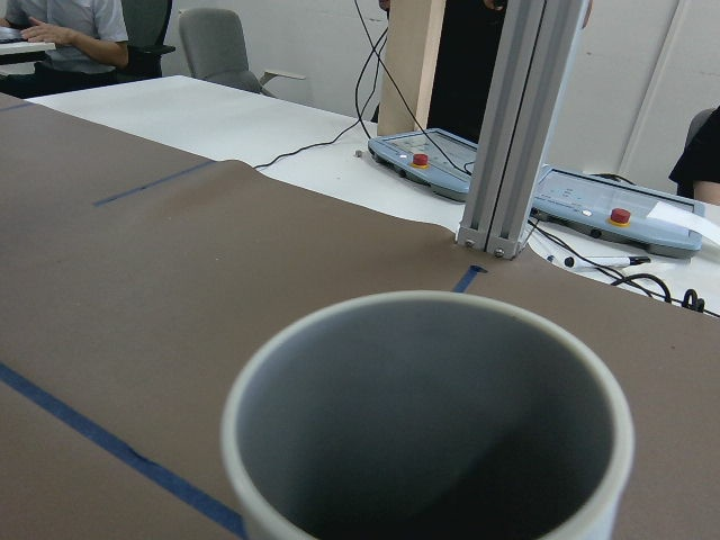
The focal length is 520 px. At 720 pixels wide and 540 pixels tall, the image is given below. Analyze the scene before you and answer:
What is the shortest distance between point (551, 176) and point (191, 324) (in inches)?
31.89

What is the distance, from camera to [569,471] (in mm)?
136

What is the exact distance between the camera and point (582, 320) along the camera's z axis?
18.59 inches

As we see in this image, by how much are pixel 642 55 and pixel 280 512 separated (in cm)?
233.9

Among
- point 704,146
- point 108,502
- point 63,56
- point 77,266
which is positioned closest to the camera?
point 108,502

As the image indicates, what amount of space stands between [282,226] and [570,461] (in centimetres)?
47.3

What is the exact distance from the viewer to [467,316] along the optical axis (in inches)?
5.89

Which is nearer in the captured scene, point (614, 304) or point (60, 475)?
point (60, 475)

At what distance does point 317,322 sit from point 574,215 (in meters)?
0.806

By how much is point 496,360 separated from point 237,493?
8.2cm

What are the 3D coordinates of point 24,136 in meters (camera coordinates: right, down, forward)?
(-0.482, -0.188, 0.740)

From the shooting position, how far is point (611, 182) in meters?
1.007

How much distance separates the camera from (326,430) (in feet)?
0.522

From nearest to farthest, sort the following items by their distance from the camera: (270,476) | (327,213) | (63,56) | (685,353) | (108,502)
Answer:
(270,476)
(108,502)
(685,353)
(327,213)
(63,56)

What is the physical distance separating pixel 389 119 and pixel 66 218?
0.811m

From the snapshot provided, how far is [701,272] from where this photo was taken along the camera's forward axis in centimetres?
78.3

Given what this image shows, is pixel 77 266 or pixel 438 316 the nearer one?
pixel 438 316

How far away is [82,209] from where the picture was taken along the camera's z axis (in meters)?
0.568

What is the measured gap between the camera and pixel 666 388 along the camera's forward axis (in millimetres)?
403

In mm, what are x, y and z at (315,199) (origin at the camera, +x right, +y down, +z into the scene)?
(-57, -85, 644)

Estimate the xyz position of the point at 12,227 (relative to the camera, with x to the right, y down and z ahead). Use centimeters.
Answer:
(-35.1, -4.1, 52.2)

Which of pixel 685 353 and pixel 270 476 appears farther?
pixel 685 353

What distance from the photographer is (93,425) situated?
0.324 metres
